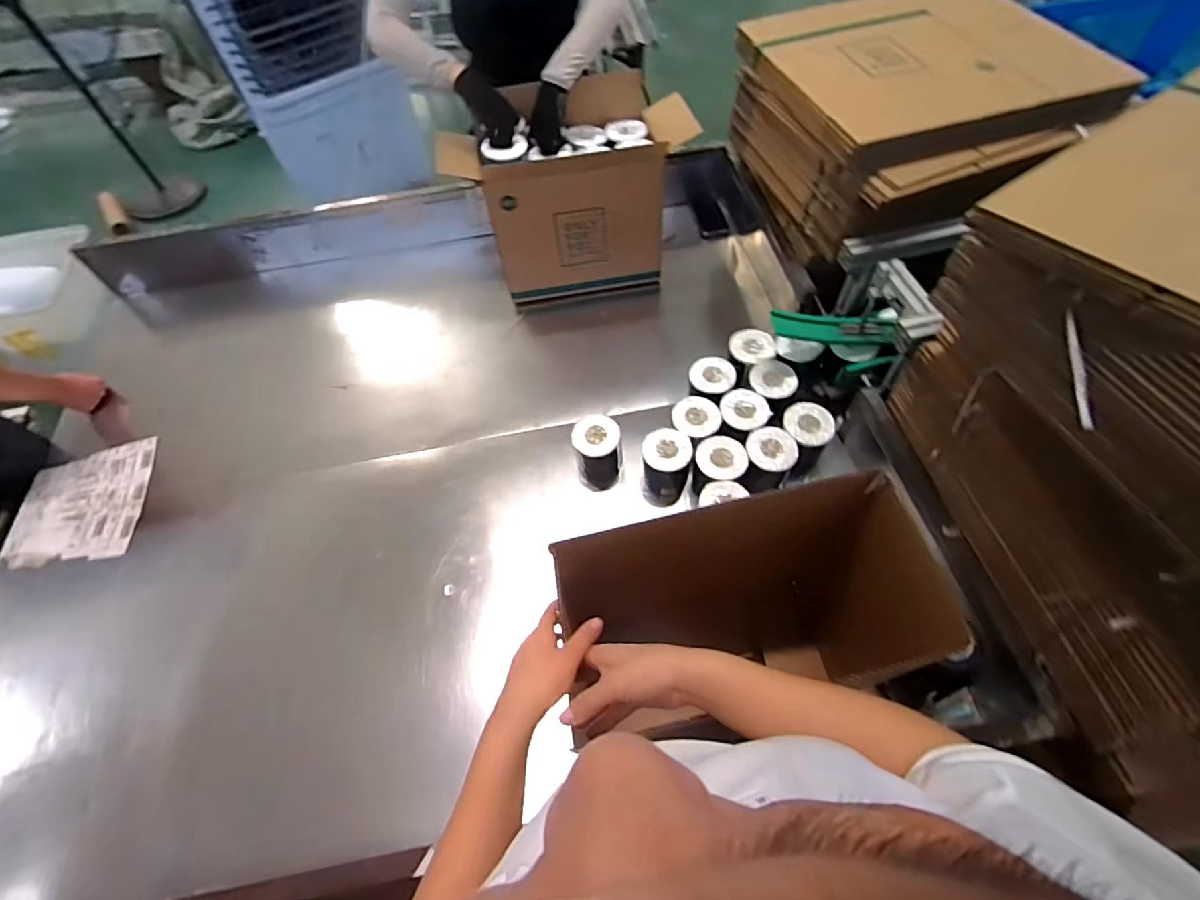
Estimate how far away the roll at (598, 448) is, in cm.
110.8
